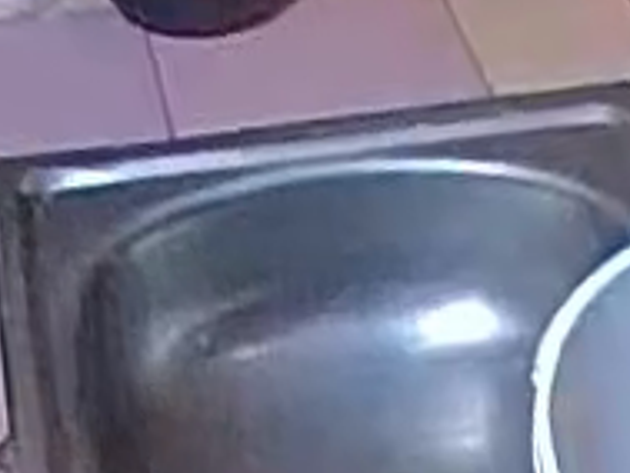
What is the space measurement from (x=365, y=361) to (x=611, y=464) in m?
0.44

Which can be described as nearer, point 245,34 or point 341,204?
point 341,204

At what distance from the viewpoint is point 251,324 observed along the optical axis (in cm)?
121.1

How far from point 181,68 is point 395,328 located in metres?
0.29

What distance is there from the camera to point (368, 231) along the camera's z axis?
1219 millimetres

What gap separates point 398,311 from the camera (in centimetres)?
120.1

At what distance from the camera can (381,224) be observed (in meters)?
1.23

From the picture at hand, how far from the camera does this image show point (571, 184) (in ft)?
4.06

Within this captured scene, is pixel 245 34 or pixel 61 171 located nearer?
pixel 61 171

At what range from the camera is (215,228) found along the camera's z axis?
1.21 metres

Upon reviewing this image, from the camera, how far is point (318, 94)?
1.36 metres

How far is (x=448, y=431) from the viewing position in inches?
47.67

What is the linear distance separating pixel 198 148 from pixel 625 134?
0.911 feet

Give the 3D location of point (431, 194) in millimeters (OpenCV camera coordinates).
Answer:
(74, -27, 1245)

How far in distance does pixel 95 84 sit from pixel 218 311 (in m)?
0.26

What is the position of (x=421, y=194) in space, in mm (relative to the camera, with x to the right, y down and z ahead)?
(68, -27, 1242)

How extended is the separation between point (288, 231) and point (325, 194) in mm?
34

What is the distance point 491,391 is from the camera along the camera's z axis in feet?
3.96

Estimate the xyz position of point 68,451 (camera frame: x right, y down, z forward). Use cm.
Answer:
(-12.3, 10.8, 98.7)

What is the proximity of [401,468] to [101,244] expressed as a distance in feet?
0.75
